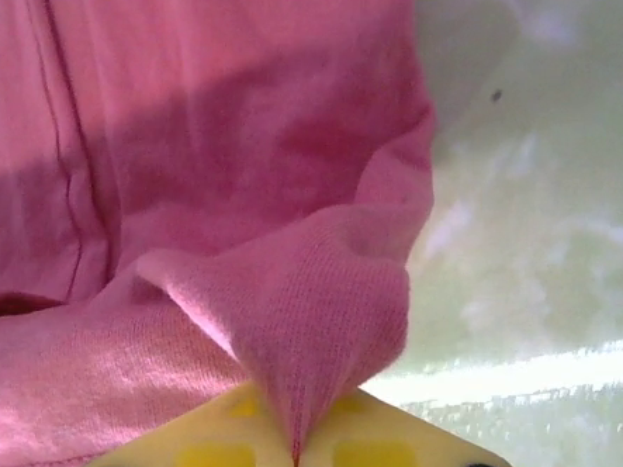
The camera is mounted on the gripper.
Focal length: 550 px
* **pixel (342,16) distance from viewpoint (centimeters):** 18.4
* **closest between pixel (69,425) and pixel (165,62):** pixel (69,425)
* **pixel (341,449) distance from pixel (69,425) (centimeters):** 10.3
* **pixel (596,273) z distance from camera (centimeters):** 17.9
